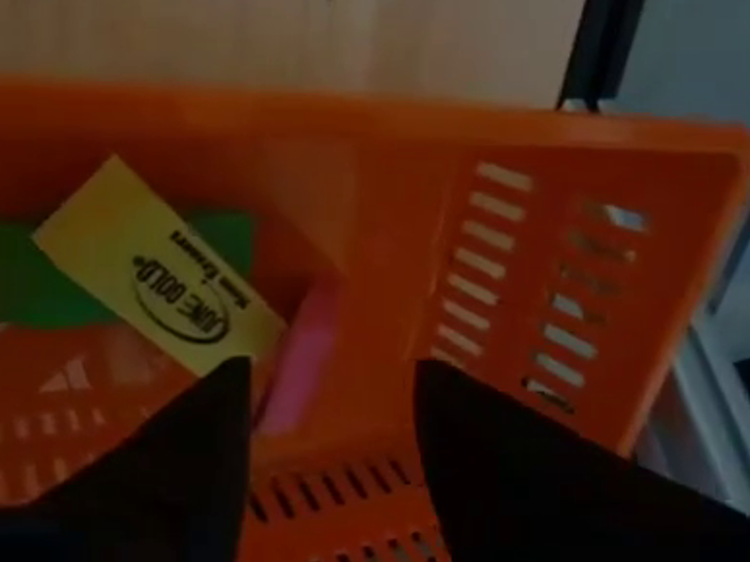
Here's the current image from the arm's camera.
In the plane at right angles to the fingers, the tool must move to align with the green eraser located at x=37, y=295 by 58 mm to the left and 11 mm up.
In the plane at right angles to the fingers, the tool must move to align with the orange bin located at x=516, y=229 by 41 mm to the right and 19 mm up.
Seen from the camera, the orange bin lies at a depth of 139 mm.
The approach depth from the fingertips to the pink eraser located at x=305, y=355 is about 36 mm.
